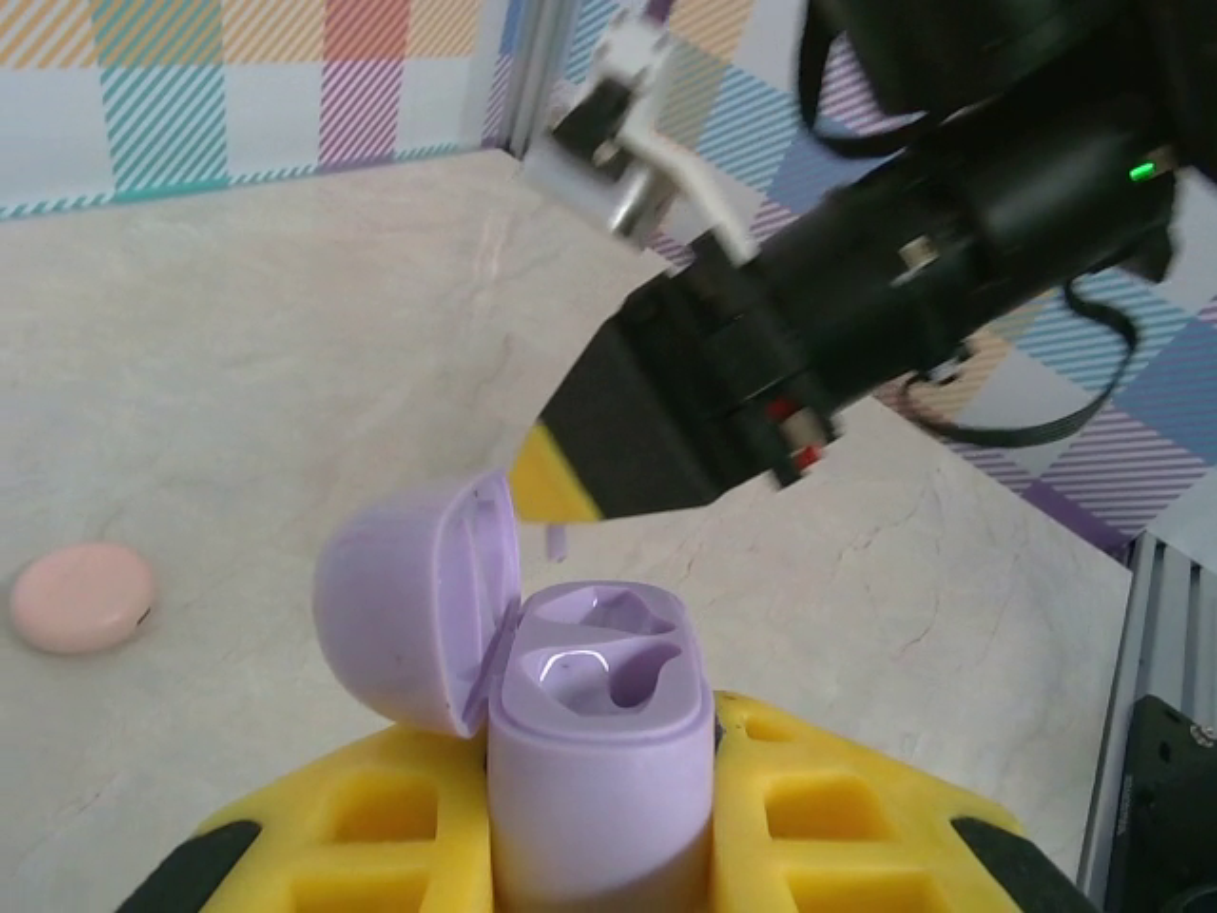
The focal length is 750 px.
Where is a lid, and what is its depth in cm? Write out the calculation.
Location: (415, 584)
Endpoints: (417, 491), (417, 727)
Size in the image = 727 - 491 = 236 px
Actual size ≈ 2.1 cm
Distance from the camera = focal length * actual size / size in the image = 750 * 2.1 / 236 = 6.7 cm
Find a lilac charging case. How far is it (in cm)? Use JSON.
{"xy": [584, 683], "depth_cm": 7.1}
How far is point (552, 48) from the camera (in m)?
0.777
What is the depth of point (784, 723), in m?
0.078
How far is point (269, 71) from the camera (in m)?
0.584
